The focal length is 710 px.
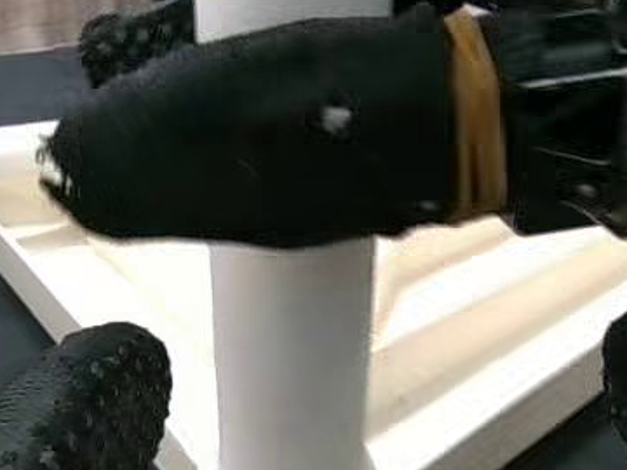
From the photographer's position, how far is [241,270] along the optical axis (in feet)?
0.46

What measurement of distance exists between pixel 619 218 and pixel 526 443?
0.550ft

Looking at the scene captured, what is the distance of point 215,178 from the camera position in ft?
0.32

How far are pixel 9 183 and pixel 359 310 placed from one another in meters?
0.29

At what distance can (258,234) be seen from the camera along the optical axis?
10.1 cm

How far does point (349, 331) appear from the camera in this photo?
0.15 metres

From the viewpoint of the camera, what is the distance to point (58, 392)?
0.07 metres

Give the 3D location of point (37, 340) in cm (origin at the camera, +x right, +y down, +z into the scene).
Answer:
(-12.6, 4.8, 32.4)

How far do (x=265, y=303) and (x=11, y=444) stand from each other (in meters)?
0.08

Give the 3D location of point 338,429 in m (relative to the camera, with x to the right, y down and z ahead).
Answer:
(0.006, 0.044, 0.159)

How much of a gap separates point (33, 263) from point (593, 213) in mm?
268

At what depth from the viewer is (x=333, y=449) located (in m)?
0.16

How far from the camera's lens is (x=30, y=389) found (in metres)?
0.08

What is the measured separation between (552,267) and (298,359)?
0.24 metres

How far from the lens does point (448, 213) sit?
10.0 cm

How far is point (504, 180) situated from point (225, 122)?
0.129ft

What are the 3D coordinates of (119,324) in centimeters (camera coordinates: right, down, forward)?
(-2.6, 1.2, 9.6)

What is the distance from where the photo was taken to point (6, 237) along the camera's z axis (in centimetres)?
33.5
